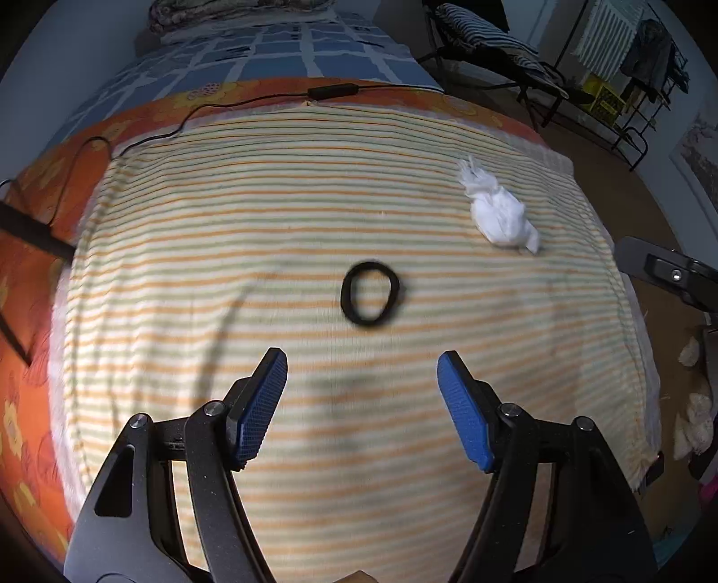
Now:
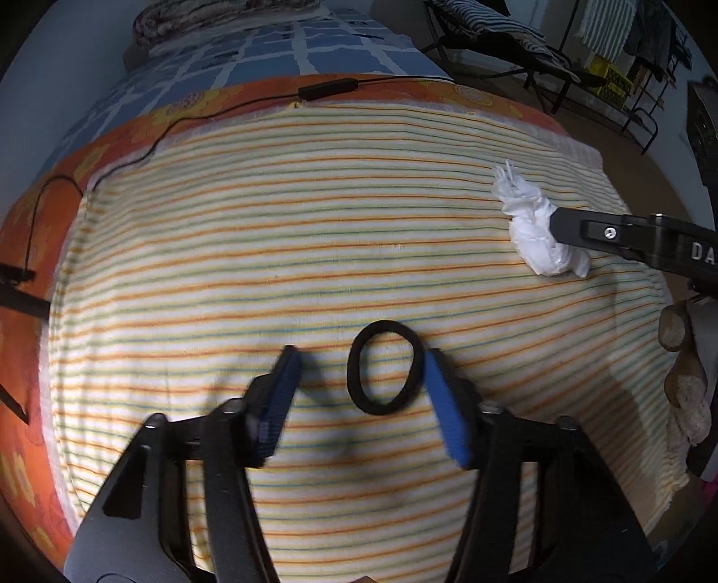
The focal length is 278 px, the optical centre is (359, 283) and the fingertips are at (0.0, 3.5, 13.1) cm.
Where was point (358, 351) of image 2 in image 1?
[349, 281]
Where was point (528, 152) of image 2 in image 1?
[500, 155]
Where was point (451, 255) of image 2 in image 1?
[423, 223]
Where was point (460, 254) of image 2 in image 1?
[430, 224]
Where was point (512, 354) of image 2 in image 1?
[469, 298]
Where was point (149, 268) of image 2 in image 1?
[183, 218]
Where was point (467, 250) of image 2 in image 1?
[436, 221]
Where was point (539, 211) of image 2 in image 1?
[496, 196]
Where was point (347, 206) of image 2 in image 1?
[345, 183]
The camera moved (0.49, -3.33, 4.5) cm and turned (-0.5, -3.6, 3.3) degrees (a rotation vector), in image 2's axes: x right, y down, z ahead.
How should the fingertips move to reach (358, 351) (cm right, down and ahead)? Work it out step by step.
Same point in image 1: (349, 281)
Lens distortion: small
Corrected for the turn = (349, 281) rotated by (0.5, 3.6, -3.3) degrees = (366, 279)
Disparity in y = 279 - 351 = -72 px
Pixels from centre = 279 - 283 = -4 px
Depth = (focal length * move down - pixels from centre * move ahead) / disparity = (278 * (-3.33) - (-4) * 4.5) / (-72) = (-925.74 - (-18)) / (-72) = -907.74 / (-72) = 12.6 cm
Right of the camera = (x - centre x) * depth / focal length = (358 - 359) * 12.6 / 278 = 0.0 cm
Down from the camera = (y - centre y) * depth / focal length = (351 - 283) * 12.6 / 278 = 3.1 cm
From the fingertips = (right, down, depth) - fingertips = (0.0, 3.1, 12.6) - (0.0, 3.5, 13.1) = (0.0, -0.4, -0.5) cm
Is that point where the fingertips would close? yes
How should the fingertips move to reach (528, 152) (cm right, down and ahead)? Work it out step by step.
Same point in image 1: (500, 155)
Lens distortion: too large to triangulate
Depth: about 21.7 cm
Right of the camera: about 16.9 cm
Down from the camera: about -13.2 cm
From the fingertips = (right, down, depth) - fingertips = (16.9, -13.2, 21.7) - (0.0, 3.5, 13.1) = (16.9, -16.7, 8.6) cm
Is that point where the fingertips would close? no
